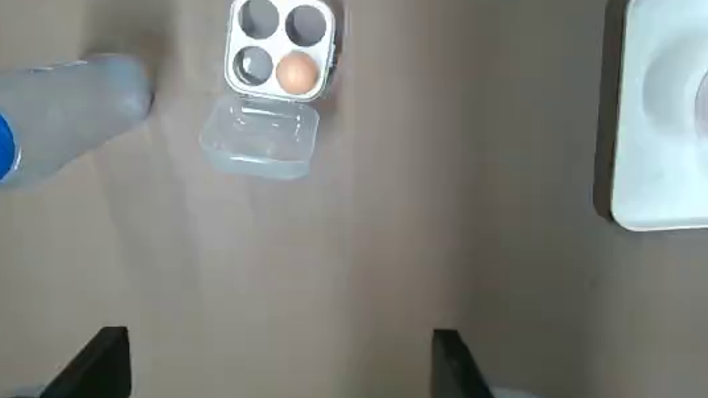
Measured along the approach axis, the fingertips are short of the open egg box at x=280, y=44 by 0.367 m.
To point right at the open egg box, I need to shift 0.028 m to the left and 0.129 m up.
